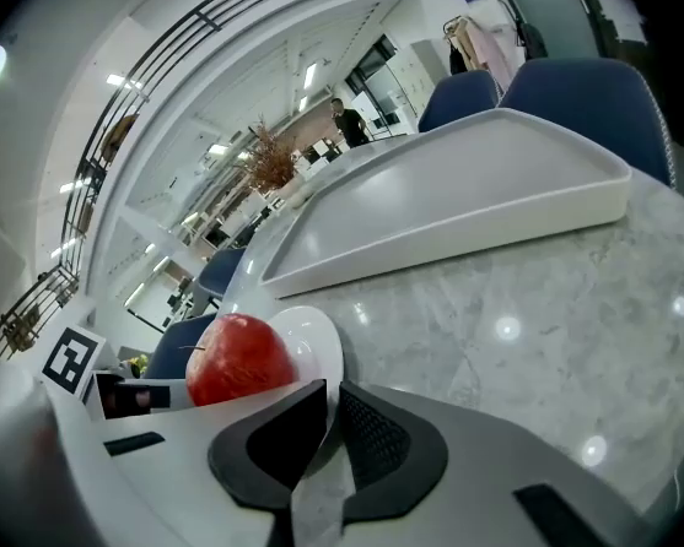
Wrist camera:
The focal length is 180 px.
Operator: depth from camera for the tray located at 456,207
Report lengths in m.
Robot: ~0.138 m
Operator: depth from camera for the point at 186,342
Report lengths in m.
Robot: ~0.372 m
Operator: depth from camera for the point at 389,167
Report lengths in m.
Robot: ~0.280 m
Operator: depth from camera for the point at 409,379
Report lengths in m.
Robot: ~0.089 m
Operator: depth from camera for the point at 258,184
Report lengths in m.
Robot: ~0.518 m
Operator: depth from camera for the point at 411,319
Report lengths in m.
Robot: ~0.112 m
